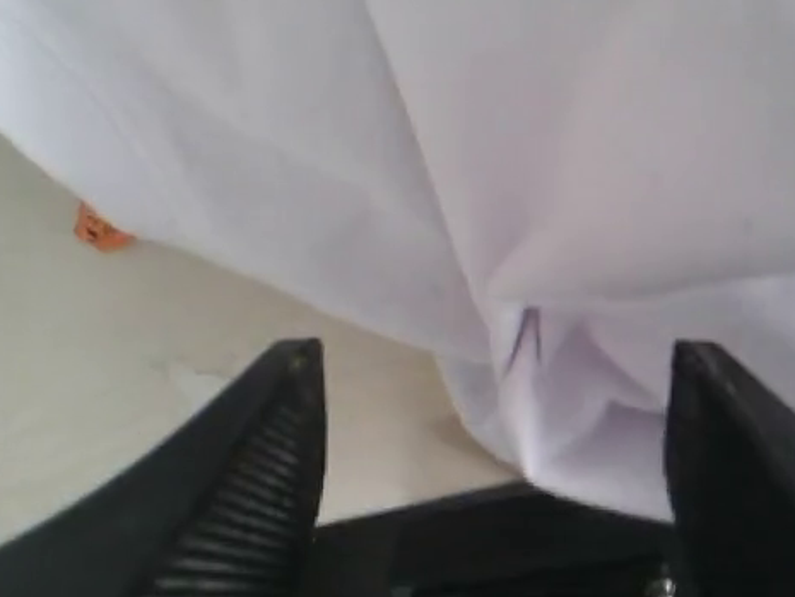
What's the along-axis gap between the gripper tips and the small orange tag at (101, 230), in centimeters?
12 centimeters
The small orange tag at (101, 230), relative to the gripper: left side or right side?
left
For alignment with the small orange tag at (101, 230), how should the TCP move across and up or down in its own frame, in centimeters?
left: 12 centimeters and down: 3 centimeters
